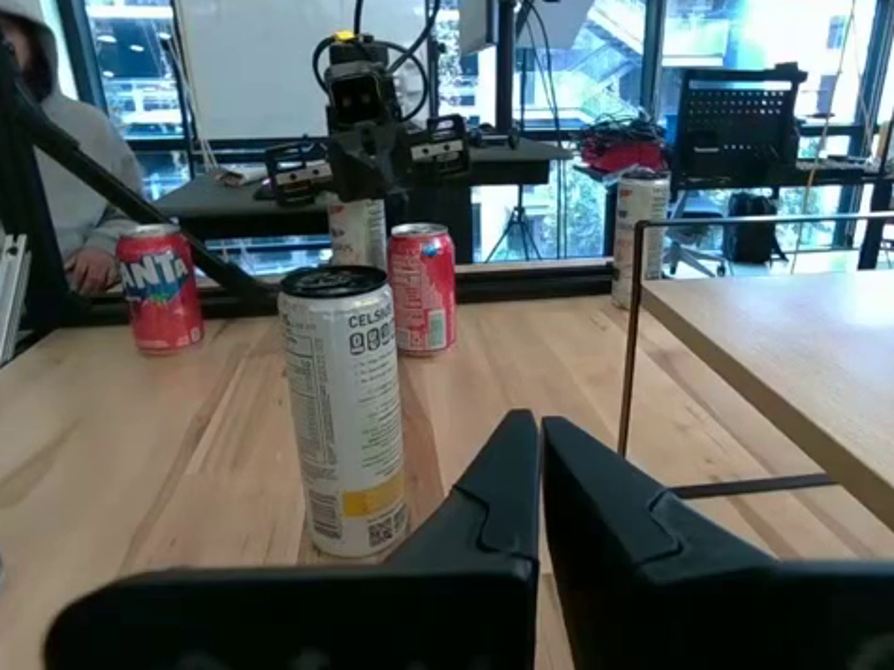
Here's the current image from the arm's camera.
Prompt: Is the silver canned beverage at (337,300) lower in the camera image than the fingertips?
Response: No.

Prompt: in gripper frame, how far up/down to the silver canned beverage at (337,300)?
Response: Go 31 millimeters down.

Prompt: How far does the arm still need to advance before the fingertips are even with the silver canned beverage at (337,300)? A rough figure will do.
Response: I'd say 177 millimeters.

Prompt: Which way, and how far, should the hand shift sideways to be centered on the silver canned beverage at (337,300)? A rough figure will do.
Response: Close to 84 millimeters to the left.

